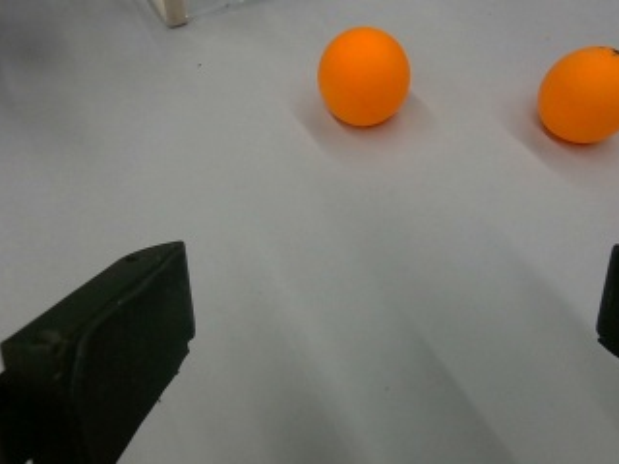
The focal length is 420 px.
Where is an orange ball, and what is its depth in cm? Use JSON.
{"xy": [364, 72], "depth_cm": 16.6}
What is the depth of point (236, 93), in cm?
20.0
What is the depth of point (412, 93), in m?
0.205
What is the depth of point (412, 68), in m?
0.215
